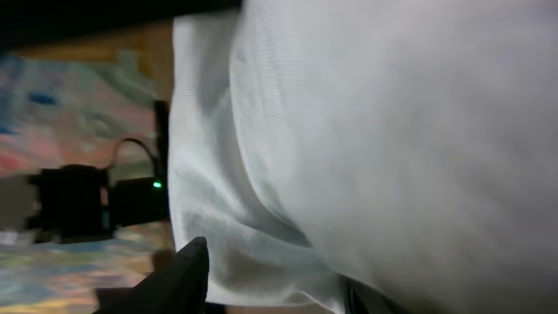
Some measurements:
* **vertical gripper jog to the white fabric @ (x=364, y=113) in wrist frame (centimeters):** up by 4.9
* **the white fabric left/right of gripper:** right
